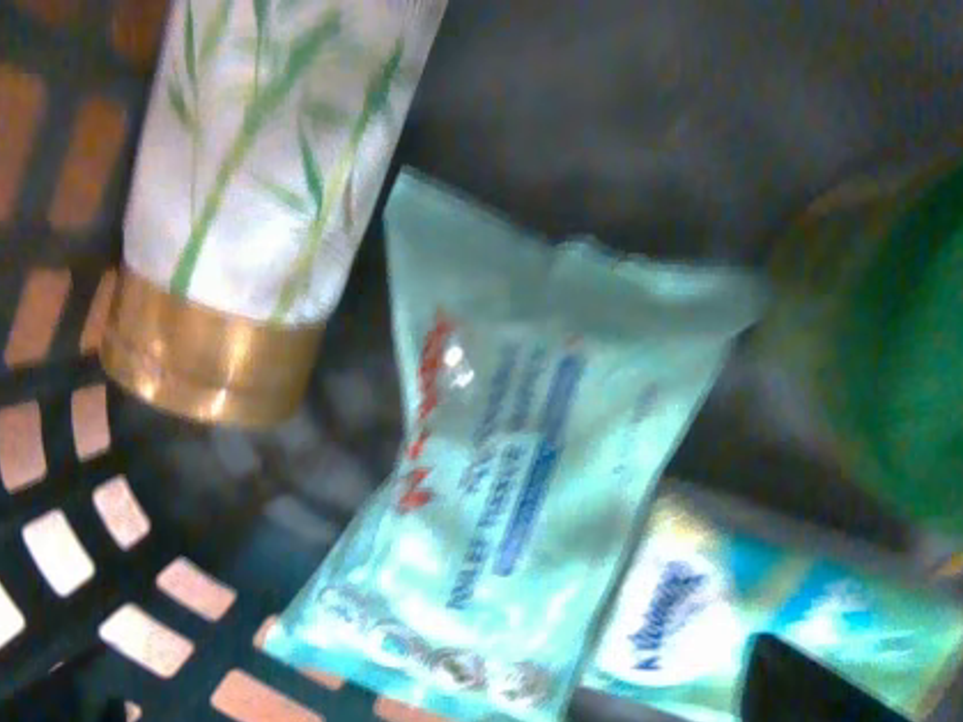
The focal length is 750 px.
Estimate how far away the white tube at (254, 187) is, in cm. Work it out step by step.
Physical span ≈ 4.8 cm
Endpoints: (138, 146), (366, 227)
Apparent span = √((366 − 138)² + (227 − 146)²) = 242 px
Depth = focal length × physical span ÷ apparent span = 750 × 4.8 ÷ 242 = 14.9 cm
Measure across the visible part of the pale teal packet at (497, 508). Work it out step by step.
Physical span ≈ 11.7 cm
Endpoints: (436, 712), (577, 243)
Apparent span = √((577 − 436)² + (712 − 243)²) = 490 px
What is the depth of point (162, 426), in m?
0.20
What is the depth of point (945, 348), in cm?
9.7
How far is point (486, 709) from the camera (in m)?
0.18
